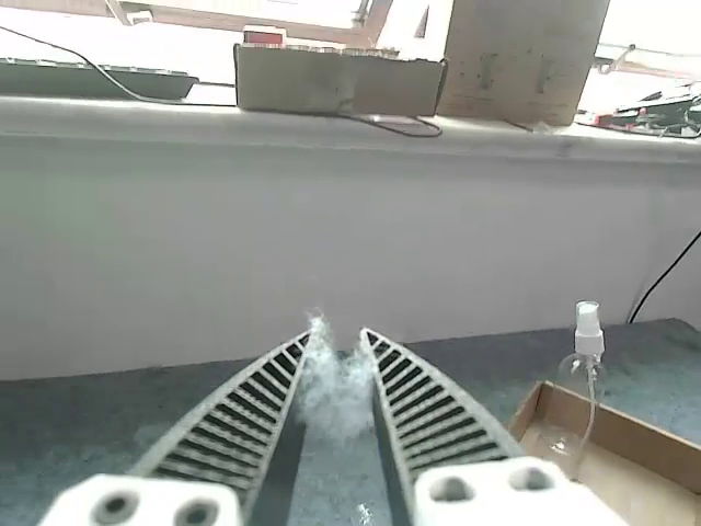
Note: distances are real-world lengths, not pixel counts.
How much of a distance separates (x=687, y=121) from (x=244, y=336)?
1.982ft

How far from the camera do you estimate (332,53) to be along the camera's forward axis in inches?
17.10

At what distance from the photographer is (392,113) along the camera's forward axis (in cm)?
47.2

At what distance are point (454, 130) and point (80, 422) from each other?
0.450 metres

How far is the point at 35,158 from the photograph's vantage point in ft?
1.391

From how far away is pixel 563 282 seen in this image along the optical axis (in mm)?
661

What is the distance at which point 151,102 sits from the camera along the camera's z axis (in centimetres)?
43.7

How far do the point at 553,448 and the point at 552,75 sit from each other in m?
0.398

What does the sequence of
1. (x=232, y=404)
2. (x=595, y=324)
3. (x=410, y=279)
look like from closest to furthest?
(x=232, y=404)
(x=595, y=324)
(x=410, y=279)

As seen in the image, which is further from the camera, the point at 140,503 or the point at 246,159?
the point at 246,159

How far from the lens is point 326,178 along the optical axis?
0.507m

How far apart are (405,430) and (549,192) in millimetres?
562

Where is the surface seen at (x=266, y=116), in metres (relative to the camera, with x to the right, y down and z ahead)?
(-0.076, -0.131, 0.448)

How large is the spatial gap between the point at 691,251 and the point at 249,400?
79.0cm

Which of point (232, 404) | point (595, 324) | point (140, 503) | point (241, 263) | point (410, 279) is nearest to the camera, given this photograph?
point (140, 503)

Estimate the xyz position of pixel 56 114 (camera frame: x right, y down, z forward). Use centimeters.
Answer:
(-24.1, -12.1, 40.6)

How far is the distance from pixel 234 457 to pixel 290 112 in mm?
412

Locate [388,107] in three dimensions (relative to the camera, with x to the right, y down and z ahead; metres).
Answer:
(0.036, -0.146, 0.470)

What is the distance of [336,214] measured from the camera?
52.6cm

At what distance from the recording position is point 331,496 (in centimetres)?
40.3

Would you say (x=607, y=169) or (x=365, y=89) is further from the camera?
(x=607, y=169)

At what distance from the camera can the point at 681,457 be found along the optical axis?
43.8 centimetres

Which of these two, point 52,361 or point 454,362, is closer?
point 52,361
